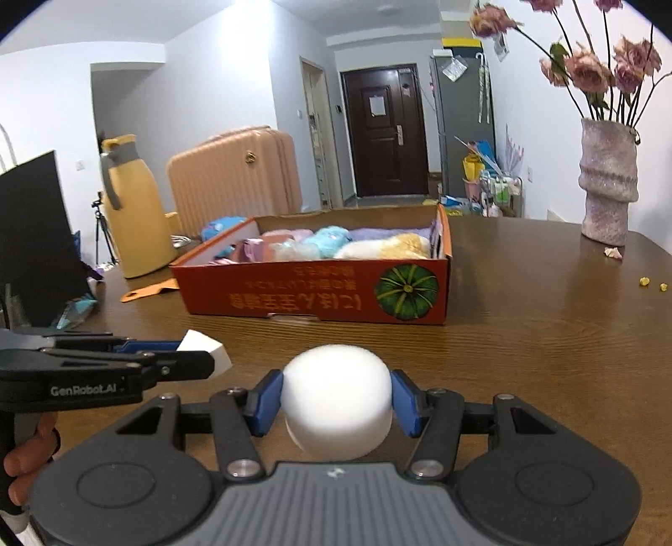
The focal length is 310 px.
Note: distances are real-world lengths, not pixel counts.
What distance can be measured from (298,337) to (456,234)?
1.206ft

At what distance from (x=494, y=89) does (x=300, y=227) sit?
271.0cm

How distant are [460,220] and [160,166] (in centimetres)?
366.5

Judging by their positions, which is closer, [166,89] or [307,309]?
[307,309]

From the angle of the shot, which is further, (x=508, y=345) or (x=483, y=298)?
(x=483, y=298)

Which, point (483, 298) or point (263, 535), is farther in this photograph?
point (483, 298)

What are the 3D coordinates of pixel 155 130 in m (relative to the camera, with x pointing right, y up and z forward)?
(-2.127, 2.030, 2.786)

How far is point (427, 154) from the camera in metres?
4.12

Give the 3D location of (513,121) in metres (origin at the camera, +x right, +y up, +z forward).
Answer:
(1.235, 1.279, 1.662)

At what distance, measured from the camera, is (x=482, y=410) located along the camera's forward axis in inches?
3.45

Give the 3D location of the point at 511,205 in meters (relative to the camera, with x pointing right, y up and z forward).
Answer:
(1.143, 0.646, 1.756)

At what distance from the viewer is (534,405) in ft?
0.61

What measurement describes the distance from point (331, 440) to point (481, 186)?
2.30 m

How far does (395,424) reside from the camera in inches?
7.17

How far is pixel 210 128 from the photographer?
2.64m

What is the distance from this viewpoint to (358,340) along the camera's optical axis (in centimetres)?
29.3

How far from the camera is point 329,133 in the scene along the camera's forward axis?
3.73 meters

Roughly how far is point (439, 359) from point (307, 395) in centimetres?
16.6

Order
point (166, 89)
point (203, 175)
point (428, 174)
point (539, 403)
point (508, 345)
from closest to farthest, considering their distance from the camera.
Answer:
point (539, 403)
point (508, 345)
point (203, 175)
point (166, 89)
point (428, 174)

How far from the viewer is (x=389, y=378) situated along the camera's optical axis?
12.7cm

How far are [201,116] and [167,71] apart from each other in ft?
2.83

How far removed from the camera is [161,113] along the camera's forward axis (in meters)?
2.66

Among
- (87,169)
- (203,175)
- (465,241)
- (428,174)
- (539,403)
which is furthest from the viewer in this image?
(428,174)
